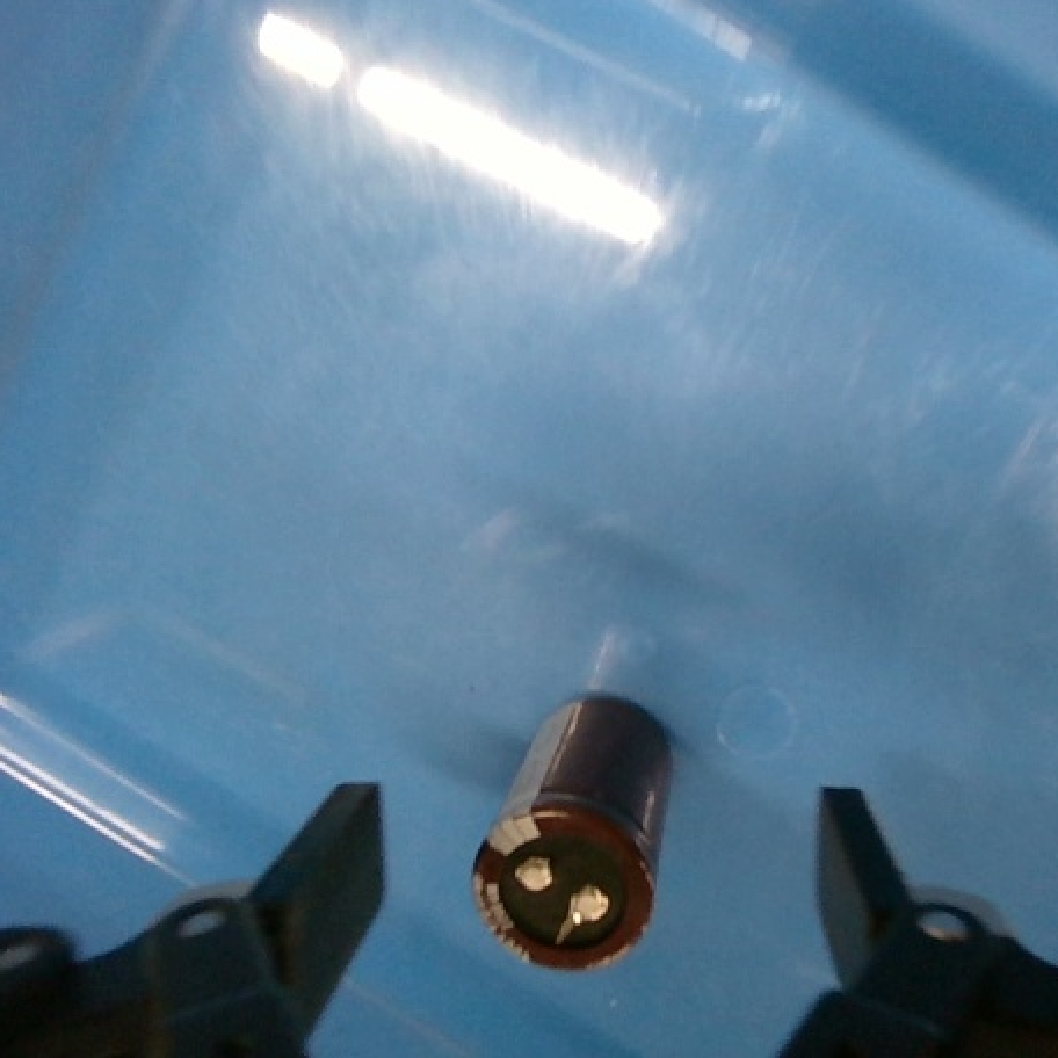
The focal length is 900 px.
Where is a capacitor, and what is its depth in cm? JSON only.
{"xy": [567, 859], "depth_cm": 14.5}
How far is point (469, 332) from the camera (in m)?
0.18
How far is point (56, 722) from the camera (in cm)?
20.2
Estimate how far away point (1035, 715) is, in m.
0.18
